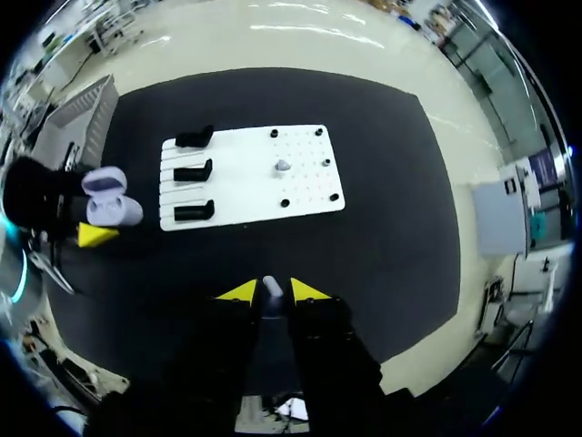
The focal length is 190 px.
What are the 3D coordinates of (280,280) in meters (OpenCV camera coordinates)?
(0.001, 0.101, 0.274)

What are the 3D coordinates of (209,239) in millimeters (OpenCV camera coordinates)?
(-104, 40, 271)

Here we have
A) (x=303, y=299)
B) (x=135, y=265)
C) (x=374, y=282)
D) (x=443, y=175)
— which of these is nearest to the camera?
(x=303, y=299)

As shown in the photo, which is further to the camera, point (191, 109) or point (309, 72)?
point (309, 72)

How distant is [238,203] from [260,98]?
0.214 m

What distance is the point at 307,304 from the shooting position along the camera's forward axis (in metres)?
0.095

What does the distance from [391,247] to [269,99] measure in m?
0.362

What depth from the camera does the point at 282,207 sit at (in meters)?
0.289

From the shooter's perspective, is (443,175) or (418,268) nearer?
(418,268)

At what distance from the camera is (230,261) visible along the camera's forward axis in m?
0.270

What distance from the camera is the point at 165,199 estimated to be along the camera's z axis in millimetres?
267

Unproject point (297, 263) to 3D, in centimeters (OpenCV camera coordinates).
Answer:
(2.7, 7.6, 28.2)

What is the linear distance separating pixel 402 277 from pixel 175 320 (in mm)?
408

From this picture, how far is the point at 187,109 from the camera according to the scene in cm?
30.4

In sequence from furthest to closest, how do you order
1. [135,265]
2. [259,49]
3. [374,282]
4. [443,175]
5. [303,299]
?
[443,175]
[259,49]
[374,282]
[135,265]
[303,299]

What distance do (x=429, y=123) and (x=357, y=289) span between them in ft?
1.700

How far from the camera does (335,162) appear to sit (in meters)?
0.313

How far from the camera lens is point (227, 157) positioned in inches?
11.47

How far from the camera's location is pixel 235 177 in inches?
11.31

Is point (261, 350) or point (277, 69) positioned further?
point (277, 69)

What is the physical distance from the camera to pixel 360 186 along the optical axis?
318 mm

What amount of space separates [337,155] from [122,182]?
31.9cm

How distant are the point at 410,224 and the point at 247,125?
14.33 inches
